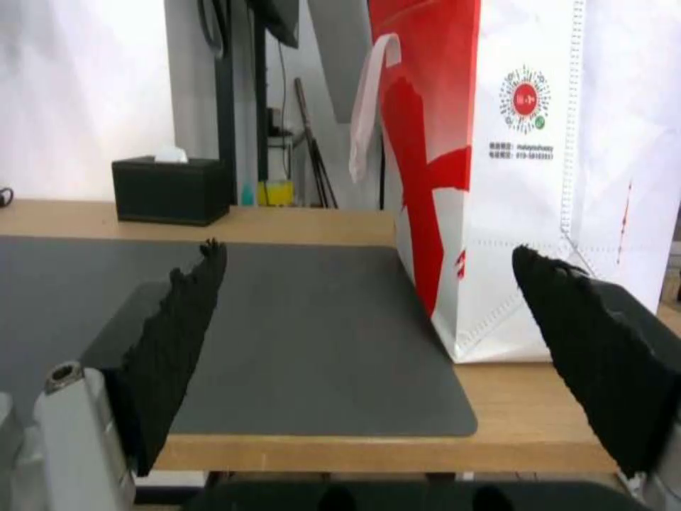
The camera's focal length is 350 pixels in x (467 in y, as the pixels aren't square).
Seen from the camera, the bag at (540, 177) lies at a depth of 0.321 metres.
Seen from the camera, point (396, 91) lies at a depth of 0.383 metres.
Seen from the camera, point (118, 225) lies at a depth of 0.704 metres.
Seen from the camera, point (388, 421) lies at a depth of 0.300 metres.
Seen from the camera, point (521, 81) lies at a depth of 0.312 metres.
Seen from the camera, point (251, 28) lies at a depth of 1.280 metres.
